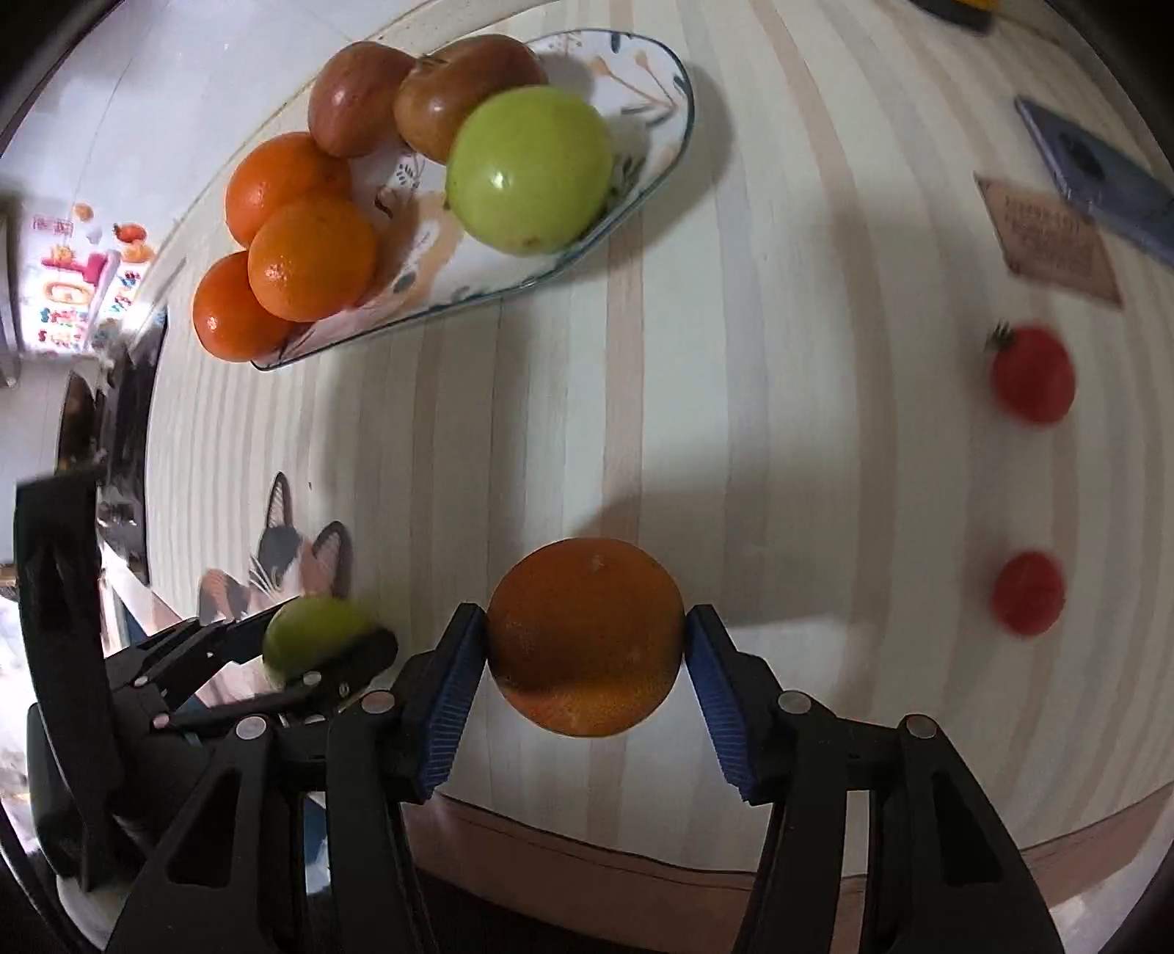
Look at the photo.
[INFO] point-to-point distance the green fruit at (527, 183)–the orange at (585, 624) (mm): 117
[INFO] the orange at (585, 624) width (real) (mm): 47
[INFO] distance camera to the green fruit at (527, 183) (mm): 105
